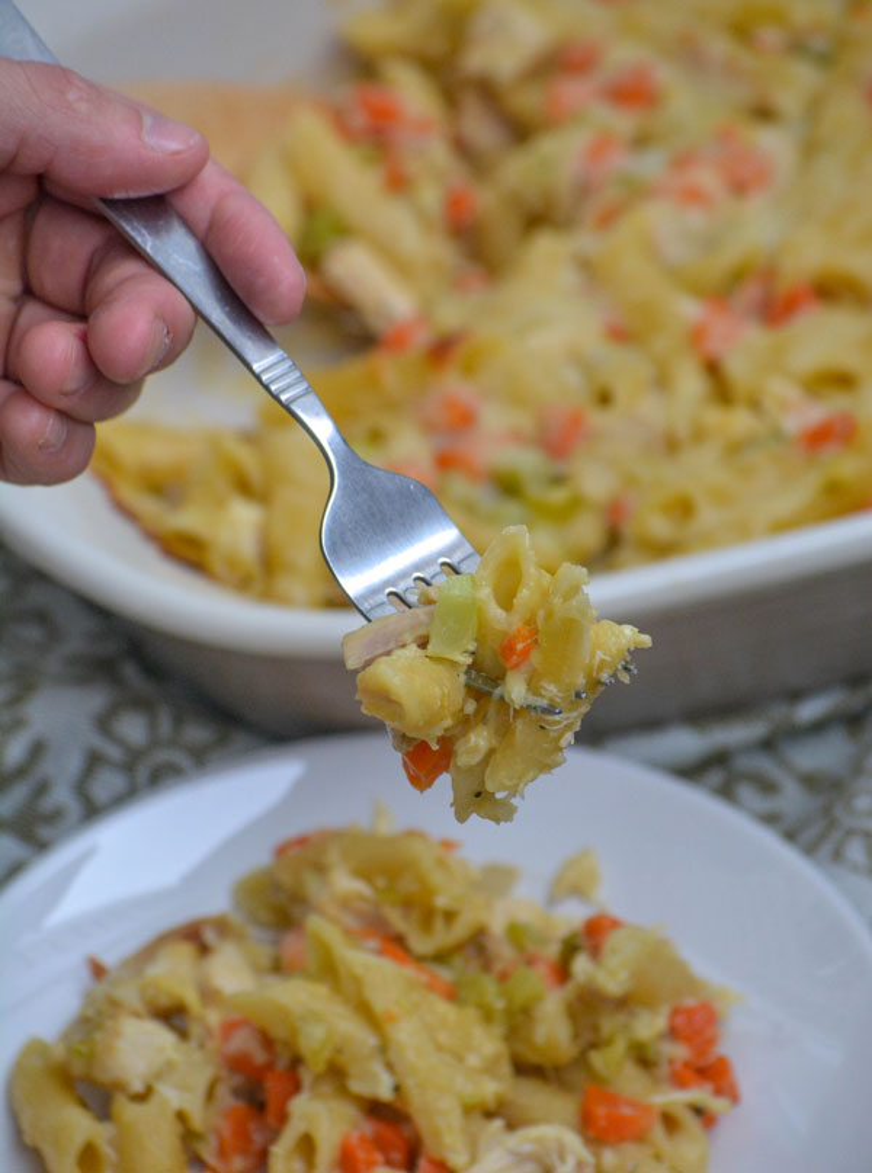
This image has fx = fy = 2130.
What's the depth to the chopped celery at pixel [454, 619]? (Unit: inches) 14
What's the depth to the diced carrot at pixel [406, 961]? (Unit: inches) 16
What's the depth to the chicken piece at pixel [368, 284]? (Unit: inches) 25
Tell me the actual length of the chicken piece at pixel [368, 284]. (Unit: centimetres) 3
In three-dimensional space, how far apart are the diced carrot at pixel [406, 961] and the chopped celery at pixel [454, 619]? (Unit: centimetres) 10
